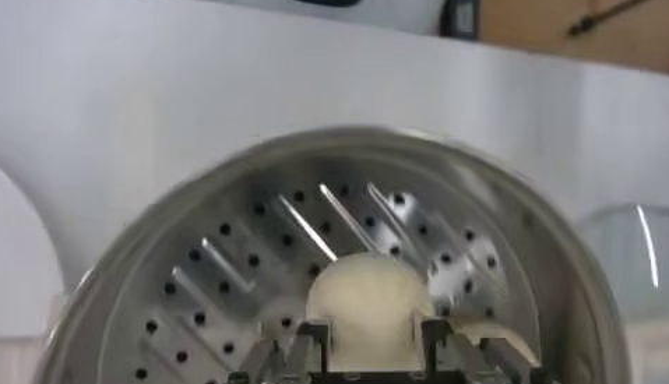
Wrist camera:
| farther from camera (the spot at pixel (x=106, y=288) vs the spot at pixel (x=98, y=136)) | The spot at pixel (x=98, y=136) |
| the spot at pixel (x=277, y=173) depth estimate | 27.4cm |
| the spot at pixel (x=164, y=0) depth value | 41.1cm |
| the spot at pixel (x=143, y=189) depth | 40.3cm |
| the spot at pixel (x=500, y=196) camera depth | 27.0cm |
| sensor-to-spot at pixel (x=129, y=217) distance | 40.0cm |
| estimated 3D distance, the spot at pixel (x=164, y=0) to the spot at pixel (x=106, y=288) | 27.8cm |
